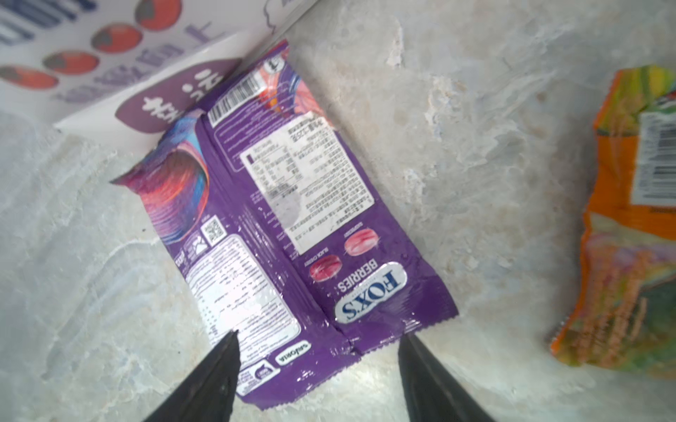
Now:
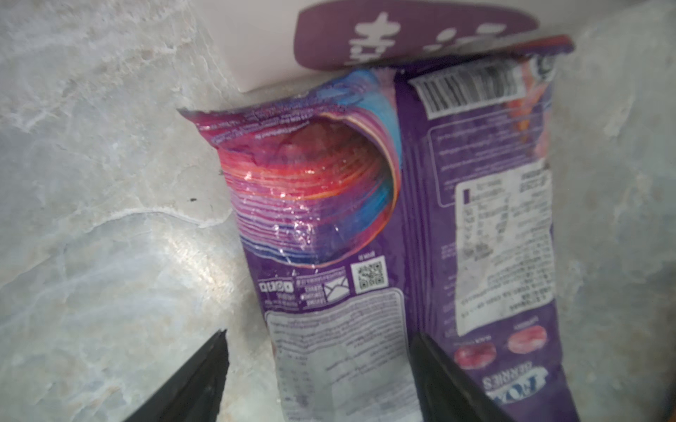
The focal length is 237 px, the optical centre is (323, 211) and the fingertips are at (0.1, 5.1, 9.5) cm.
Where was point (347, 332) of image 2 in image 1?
[217, 273]
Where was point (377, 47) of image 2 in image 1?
[168, 109]
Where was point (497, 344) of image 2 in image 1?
[339, 254]
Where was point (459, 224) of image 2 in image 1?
[255, 177]
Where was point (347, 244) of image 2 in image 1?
[194, 216]
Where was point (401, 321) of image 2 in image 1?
[249, 256]
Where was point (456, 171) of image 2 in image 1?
[237, 148]
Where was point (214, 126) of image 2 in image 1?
[133, 182]
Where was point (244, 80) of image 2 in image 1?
[142, 152]
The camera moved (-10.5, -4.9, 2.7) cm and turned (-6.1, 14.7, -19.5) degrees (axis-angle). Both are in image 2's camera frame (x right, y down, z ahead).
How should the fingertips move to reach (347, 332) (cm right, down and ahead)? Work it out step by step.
Match in image 1: (217, 273)
Lens distortion: small
With the camera's turn undone = (217, 273) rotated by (6.1, -14.7, 19.5) degrees = (122, 199)
Disparity in x = 122 - 347 = -225 px
Pixels from centre = 122 - 323 = -201 px
Depth = (focal length · move right - pixels from centre · move ahead) / disparity = (237 · (-10.5) - (-201) · 2.7) / (-225) = (-2488.5 - (-542.7)) / (-225) = -1945.8 / (-225) = 8.6 cm
Right of the camera ≈ 0.9 cm
Down from the camera ≈ 4.1 cm
From the fingertips = (right, down, depth) - fingertips = (0.9, 4.1, 8.6) - (0.1, 5.1, 9.5) = (0.8, -1.0, -0.9) cm
Would closing now pinch that exact spot? maybe
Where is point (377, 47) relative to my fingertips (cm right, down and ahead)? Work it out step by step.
Match in image 1: (168, 109)
Lens distortion: small
With the camera's turn undone = (168, 109) rotated by (6.1, -14.7, 19.5) degrees = (112, -24)
Disparity in x = 112 - 377 = -265 px
Pixels from centre = 112 - 323 = -211 px
Depth = (focal length · move right - pixels from centre · move ahead) / disparity = (237 · (-10.5) - (-211) · 2.7) / (-265) = (-2488.5 - (-569.7)) / (-265) = -1918.8 / (-265) = 7.2 cm
Right of the camera ≈ 1.7 cm
Down from the camera ≈ -4.7 cm
From the fingertips = (right, down, depth) - fingertips = (1.7, -4.7, 7.2) - (0.1, 5.1, 9.5) = (1.6, -9.8, -2.3) cm
Would closing now pinch that exact spot? no
